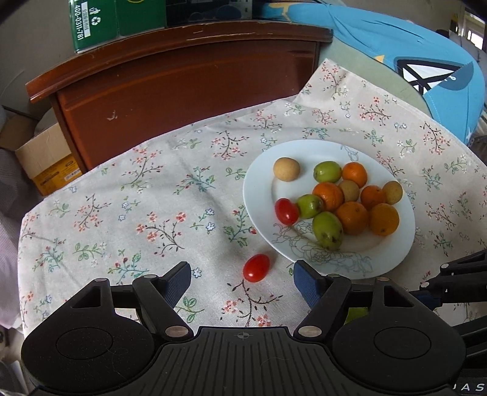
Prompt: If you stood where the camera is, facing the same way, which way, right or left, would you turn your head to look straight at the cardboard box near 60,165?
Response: left

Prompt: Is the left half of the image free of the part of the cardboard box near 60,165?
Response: no

